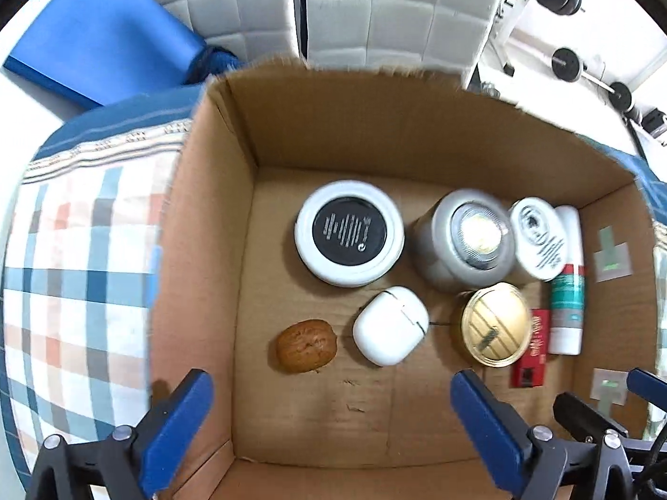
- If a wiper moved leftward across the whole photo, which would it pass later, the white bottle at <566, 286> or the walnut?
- the walnut
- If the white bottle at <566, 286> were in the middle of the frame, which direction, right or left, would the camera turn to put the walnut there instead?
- left
